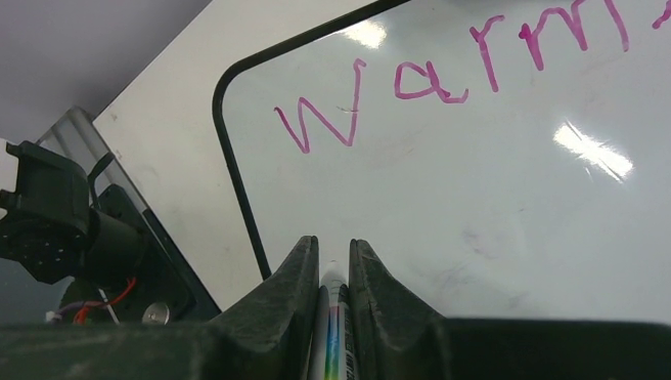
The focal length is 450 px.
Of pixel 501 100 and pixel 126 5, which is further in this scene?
pixel 126 5

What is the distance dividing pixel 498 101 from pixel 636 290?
9.9 cm

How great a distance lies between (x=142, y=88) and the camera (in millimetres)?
565

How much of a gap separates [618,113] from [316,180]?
0.446 feet

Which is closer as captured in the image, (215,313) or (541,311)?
(541,311)

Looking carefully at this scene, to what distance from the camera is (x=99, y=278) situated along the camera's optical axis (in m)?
0.401

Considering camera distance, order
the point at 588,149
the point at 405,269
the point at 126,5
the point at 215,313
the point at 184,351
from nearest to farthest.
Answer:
the point at 184,351 < the point at 588,149 < the point at 405,269 < the point at 215,313 < the point at 126,5

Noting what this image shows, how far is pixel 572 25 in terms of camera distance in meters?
0.181

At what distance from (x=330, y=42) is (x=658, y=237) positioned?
0.167 metres

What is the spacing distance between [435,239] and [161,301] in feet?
0.951

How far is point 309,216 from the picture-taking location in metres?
0.227

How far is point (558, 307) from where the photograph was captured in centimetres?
19.3

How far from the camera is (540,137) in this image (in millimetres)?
190

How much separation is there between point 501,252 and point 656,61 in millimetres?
99

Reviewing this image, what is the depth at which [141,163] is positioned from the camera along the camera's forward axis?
1.649 feet

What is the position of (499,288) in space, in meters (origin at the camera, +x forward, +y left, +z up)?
(0.201, -0.075, -0.045)

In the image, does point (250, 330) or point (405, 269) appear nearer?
point (250, 330)

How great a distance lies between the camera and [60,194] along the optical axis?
1.140 feet

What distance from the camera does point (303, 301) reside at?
91mm

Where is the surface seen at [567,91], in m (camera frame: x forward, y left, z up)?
(0.185, -0.098, 0.041)

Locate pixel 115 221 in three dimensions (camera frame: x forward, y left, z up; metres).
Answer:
(0.411, 0.203, -0.029)

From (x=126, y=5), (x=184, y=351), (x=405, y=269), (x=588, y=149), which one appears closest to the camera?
(x=184, y=351)

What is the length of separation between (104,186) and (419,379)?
53.0 cm
